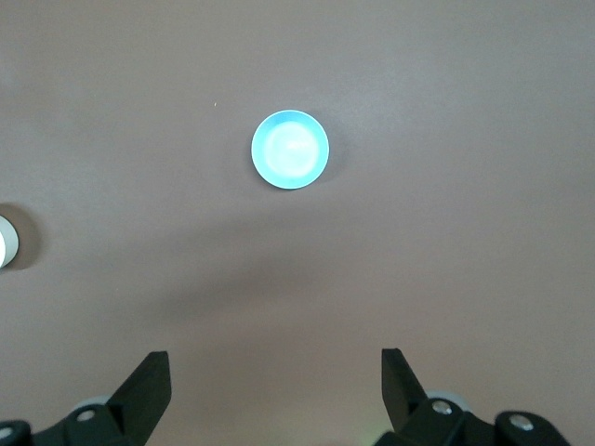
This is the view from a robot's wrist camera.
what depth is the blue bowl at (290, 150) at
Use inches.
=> The camera is 23.4 inches from the blue bowl at (290, 150).
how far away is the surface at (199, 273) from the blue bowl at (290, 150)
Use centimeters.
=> 27.1 centimeters or so.
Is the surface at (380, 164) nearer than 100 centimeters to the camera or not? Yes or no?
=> yes
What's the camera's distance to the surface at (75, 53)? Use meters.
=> It's about 0.585 meters away.
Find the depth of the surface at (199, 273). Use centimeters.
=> I'd say 64.1 centimeters.
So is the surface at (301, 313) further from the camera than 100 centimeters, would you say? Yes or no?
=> no
